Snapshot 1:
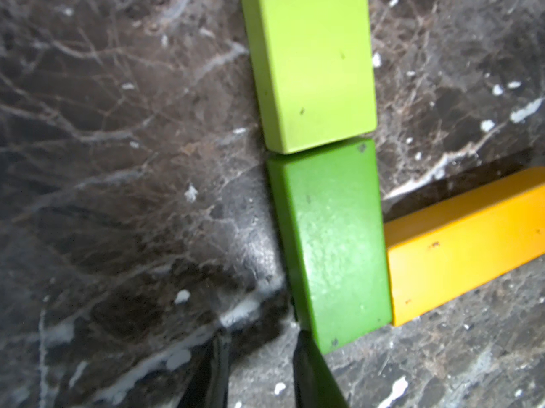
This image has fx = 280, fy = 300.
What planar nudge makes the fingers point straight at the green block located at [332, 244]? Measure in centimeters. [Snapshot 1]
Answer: 2.3 cm right and 3.5 cm up in the gripper frame.
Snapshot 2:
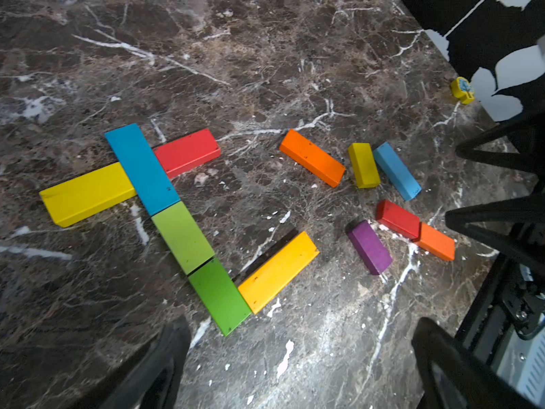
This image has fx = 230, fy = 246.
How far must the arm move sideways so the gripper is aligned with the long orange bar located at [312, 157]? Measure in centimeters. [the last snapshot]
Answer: Something like 2.0 cm right.
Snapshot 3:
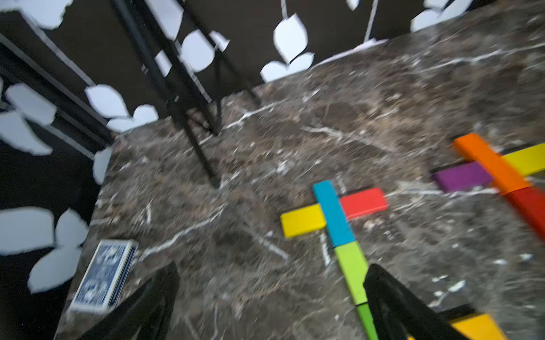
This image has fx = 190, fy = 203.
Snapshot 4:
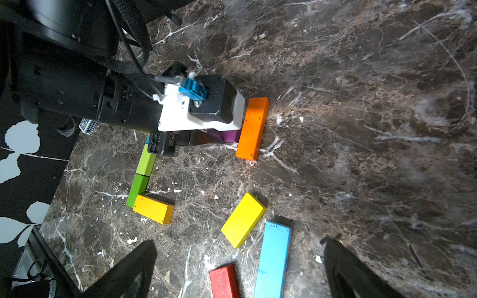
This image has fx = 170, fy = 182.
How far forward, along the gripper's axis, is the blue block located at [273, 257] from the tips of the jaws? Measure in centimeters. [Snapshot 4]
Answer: 5.6 cm more.
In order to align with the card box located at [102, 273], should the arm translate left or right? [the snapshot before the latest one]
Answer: The card box located at [102, 273]? left.
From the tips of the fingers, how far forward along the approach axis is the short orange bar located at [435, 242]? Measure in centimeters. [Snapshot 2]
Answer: About 19.9 cm.
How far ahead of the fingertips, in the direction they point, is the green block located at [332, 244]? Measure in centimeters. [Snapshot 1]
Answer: Estimated 0.6 cm.
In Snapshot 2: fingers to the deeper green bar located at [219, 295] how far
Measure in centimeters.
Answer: The gap is 13.9 cm.
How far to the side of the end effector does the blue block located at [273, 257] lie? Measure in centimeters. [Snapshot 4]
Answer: Close to 4.1 cm right.
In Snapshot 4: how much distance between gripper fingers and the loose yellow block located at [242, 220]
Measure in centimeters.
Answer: It measures 12.3 cm.
